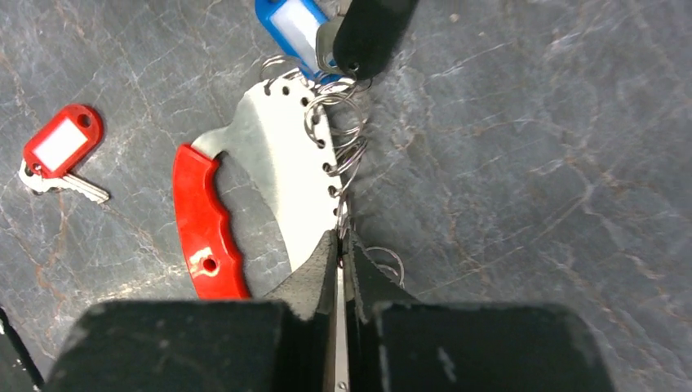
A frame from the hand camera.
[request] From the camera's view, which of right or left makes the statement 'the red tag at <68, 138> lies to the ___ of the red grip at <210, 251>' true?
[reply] left
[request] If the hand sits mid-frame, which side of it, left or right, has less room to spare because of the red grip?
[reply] left
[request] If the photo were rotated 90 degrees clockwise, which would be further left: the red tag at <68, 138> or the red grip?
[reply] the red grip
